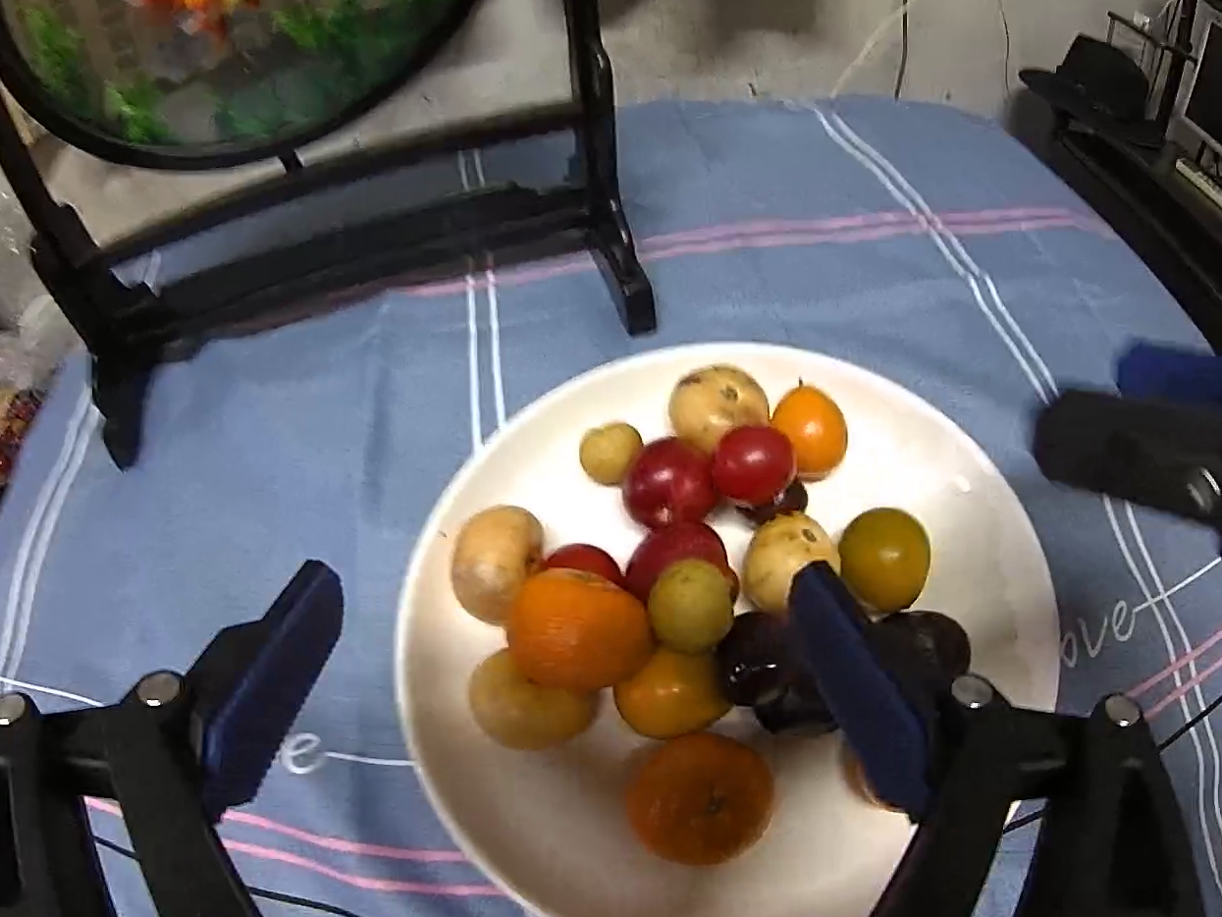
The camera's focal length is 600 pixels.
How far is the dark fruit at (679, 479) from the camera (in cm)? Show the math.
Physical size ≈ 3.4 cm
Opposite edges: (624, 492), (710, 472)
Apparent size = sqrt((710 - 624)^2 + (492 - 472)^2) = 88 px
Depth = focal length * physical size / apparent size = 600 * 3.4 / 88 = 23.2 cm
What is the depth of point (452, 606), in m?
0.219
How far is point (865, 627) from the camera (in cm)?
8.7
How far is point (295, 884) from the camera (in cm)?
15.9
